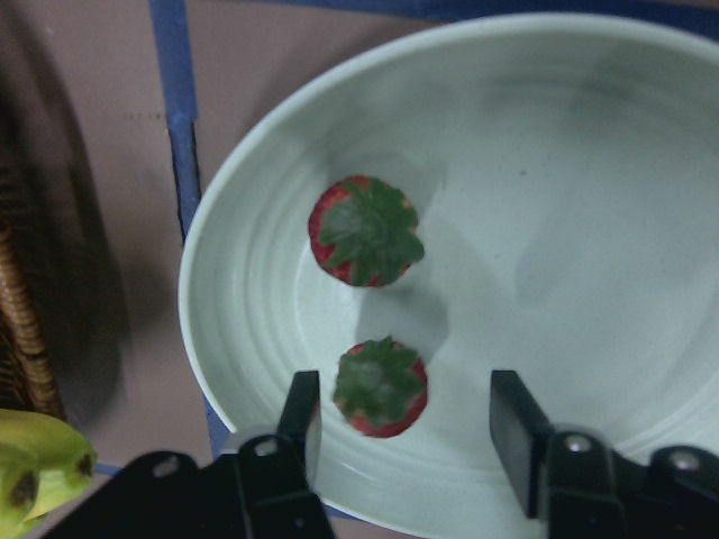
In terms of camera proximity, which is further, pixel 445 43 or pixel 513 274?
pixel 513 274

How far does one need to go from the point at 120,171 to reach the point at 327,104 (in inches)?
3.21

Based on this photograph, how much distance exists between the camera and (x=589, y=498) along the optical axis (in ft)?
0.268

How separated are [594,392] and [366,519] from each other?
0.336 ft

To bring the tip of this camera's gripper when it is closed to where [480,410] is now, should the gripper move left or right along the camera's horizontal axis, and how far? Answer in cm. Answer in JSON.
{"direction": "right", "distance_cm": 3.0}

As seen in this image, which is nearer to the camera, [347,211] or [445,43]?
[445,43]

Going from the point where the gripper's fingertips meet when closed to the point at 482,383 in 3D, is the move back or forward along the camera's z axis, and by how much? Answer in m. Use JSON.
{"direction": "forward", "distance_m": 0.030}

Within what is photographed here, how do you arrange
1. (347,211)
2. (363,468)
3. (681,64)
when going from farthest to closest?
(363,468), (347,211), (681,64)

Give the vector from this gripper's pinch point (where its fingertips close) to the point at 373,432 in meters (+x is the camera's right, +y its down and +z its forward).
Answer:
(-0.010, 0.011, -0.002)

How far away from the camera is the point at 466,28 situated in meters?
0.105

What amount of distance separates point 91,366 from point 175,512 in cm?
15.1

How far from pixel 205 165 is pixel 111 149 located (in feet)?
0.097

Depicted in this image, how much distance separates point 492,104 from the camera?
12.7cm

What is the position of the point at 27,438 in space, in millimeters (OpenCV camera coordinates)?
(-101, 50, 154)

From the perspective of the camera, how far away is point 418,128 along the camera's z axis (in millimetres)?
133

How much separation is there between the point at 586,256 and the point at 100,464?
25.5cm

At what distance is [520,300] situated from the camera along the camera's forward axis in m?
0.166

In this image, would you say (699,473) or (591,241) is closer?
(699,473)

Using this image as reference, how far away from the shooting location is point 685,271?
0.495ft

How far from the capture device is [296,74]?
139 millimetres

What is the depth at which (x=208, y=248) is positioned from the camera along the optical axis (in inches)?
5.85

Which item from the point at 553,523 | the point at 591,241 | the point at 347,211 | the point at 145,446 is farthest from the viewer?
the point at 145,446

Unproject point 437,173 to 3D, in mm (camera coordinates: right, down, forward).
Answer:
(19, -26, 143)

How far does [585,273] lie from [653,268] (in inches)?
0.72

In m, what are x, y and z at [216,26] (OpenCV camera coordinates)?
(-0.039, -0.062, 0.135)

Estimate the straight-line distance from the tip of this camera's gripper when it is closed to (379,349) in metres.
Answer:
0.016

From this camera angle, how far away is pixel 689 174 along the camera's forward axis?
0.431 feet
